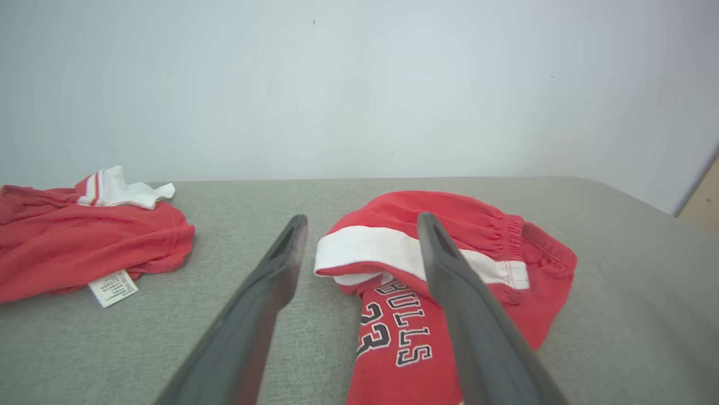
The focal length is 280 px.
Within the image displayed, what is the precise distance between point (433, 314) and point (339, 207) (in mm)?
207

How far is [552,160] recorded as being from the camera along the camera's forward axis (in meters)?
0.769

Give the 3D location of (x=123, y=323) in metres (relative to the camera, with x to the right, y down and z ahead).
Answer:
(-0.185, 0.085, 0.207)

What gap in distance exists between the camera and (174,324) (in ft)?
0.688

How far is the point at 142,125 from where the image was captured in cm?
51.4

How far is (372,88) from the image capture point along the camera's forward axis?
0.575m

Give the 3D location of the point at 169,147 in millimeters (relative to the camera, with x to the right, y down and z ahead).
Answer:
(-384, -137, 543)

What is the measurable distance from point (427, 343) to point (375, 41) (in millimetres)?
552

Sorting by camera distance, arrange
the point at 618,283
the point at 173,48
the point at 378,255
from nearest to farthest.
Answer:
the point at 378,255 < the point at 618,283 < the point at 173,48

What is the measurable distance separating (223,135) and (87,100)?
23.7 cm

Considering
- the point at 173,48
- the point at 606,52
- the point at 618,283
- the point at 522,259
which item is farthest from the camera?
the point at 606,52

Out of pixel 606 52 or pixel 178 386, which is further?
pixel 606 52

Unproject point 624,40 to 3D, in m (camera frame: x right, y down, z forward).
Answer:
(0.665, -0.437, 0.643)

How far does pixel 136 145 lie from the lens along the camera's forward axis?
1.734ft

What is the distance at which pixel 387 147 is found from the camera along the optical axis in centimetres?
64.6

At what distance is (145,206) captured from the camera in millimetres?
292

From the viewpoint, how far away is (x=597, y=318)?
0.255 metres

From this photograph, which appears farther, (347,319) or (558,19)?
(558,19)

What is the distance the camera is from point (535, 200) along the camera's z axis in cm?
46.2

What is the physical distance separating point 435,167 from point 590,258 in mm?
420

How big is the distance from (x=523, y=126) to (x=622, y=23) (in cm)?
33.0

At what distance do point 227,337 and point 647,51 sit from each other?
1093 millimetres

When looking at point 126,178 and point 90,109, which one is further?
point 126,178
